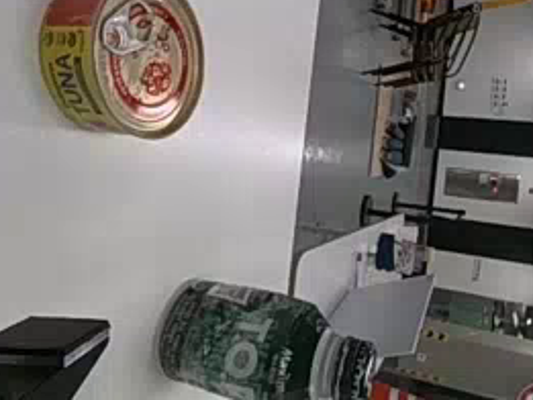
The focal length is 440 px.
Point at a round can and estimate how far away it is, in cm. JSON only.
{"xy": [121, 31], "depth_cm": 18.9}
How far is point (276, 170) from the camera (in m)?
0.43
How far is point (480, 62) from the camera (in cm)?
840.8
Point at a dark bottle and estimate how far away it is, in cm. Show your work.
Pixel: (250, 345)
Endpoints: (162, 327), (373, 369)
Size in the image = sqrt((373 - 162)**2 + (369 - 327)**2) = 215 px
True size ~ 13.2 cm
Depth = focal length * true size / size in the image = 440 * 13.2 / 215 = 27.0 cm
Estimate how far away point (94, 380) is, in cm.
23.3
